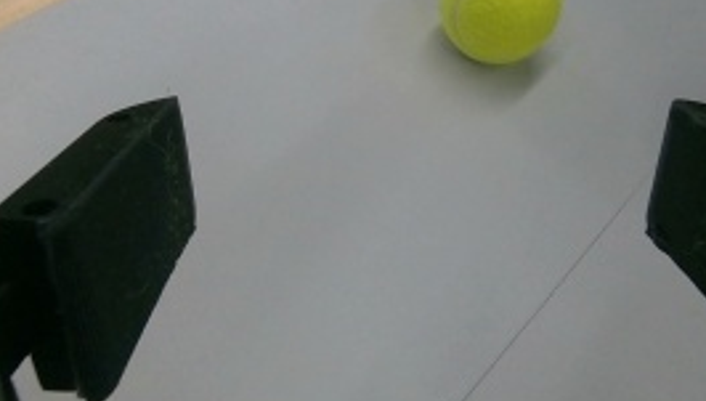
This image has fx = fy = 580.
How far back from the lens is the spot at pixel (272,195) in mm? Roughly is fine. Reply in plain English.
Close to 277 millimeters.
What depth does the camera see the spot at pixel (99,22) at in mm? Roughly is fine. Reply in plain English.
321 millimeters, roughly.
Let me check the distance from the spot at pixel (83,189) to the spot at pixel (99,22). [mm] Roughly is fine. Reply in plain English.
That's roughly 286 millimeters.
